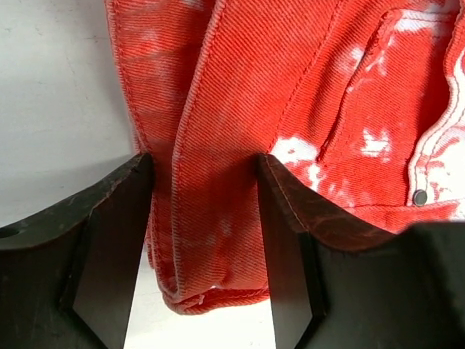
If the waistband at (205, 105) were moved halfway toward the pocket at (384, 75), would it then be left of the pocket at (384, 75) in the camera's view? Yes
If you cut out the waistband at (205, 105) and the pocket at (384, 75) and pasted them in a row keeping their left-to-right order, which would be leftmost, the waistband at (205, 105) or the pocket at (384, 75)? The waistband
